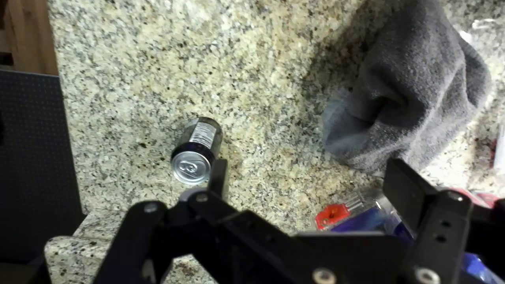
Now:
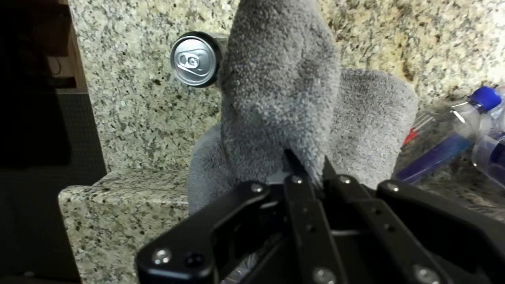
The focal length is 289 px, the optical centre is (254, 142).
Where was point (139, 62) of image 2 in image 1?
[128, 127]
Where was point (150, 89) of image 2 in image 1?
[136, 150]
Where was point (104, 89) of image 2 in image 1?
[89, 145]
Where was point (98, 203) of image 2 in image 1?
[86, 257]
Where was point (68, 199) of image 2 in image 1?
[55, 253]
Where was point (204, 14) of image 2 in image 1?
[194, 99]
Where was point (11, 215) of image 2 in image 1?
out of view
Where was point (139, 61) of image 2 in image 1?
[127, 127]
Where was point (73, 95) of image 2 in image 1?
[10, 73]
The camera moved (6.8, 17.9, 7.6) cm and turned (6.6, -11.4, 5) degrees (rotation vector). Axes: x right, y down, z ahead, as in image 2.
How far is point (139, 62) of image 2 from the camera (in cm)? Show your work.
Same point in image 1: (128, 127)
Lens distortion: small
Without the rotation = (128, 127) rotated by (-6.6, 11.4, -5) degrees = (192, 168)
Disparity in y = 168 - 62 = 106 px
Pixels from centre = 168 - 142 = 26 px
Depth = (focal length * move down - pixels from centre * move ahead) / disparity = (289 * 17.9 - 26 * 7.6) / 106 = (5173.1 - 197.6) / 106 = 4975.5 / 106 = 46.9 cm
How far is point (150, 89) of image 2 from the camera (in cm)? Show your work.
Same point in image 1: (136, 150)
Lens distortion: small
Without the rotation = (136, 150) rotated by (-6.6, 11.4, -5) degrees = (200, 190)
Disparity in y = 190 - 89 = 101 px
Pixels from centre = 190 - 142 = 48 px
Depth = (focal length * move down - pixels from centre * move ahead) / disparity = (289 * 17.9 - 48 * 7.6) / 101 = (5173.1 - 364.8) / 101 = 4808.3 / 101 = 47.6 cm
